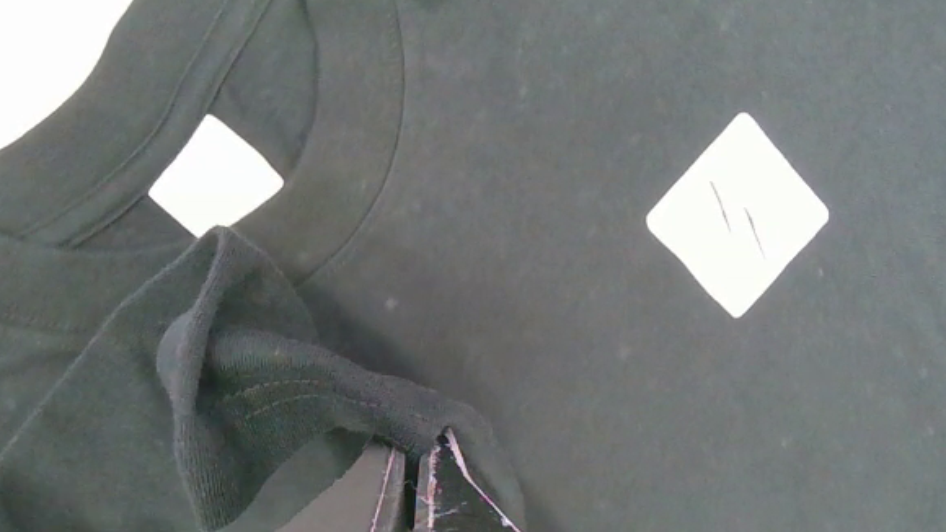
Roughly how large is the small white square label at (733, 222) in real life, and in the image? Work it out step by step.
Real size ≈ 5.0 cm
Opposite edges: (690, 270), (789, 161)
Size in the image = sqrt((789 - 690)^2 + (270 - 161)^2) = 147 px
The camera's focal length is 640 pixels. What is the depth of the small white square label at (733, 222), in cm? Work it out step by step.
Distance = focal length * real size / size in the image = 640 * 5.0 / 147 = 21.8 cm
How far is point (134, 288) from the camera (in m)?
0.193
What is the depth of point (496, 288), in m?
0.210
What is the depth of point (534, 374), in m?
0.217
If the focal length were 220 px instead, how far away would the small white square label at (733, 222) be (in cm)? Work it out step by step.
Distance = focal length * real size / size in the image = 220 * 5.0 / 147 = 7.5 cm
